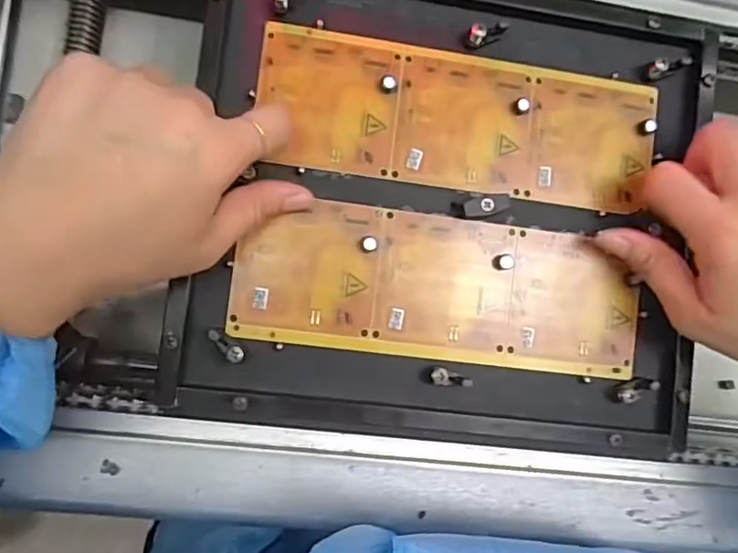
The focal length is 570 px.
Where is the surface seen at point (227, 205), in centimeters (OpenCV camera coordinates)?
(-6.3, -3.2, 25.3)

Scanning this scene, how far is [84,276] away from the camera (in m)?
0.208

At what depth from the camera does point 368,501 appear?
0.280 metres

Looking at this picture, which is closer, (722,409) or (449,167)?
(449,167)

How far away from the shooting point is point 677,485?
0.973 feet

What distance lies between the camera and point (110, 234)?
0.210 meters

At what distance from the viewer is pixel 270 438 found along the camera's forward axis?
279 mm

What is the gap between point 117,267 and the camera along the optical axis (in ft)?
0.708

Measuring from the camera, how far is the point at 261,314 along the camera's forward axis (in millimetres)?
283

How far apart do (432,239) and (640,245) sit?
0.340 ft

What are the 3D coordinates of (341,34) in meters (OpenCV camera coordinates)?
(-0.014, -0.124, 0.291)

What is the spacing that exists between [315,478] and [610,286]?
0.182 m

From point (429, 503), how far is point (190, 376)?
0.134 m

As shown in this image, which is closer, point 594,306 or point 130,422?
point 130,422

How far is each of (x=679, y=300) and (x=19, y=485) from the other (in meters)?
0.321

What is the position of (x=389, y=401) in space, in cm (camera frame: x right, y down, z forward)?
(1.0, 6.3, 28.6)

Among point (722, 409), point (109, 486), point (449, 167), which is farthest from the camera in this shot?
point (722, 409)

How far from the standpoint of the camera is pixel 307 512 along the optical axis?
274 mm

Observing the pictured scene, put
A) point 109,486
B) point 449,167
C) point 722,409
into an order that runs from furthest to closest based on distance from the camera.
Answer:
1. point 722,409
2. point 449,167
3. point 109,486

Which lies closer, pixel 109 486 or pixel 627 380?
pixel 109 486

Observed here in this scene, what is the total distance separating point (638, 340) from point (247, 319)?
20.8 cm

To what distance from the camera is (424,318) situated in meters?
0.293

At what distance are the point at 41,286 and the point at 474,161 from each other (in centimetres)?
20.7
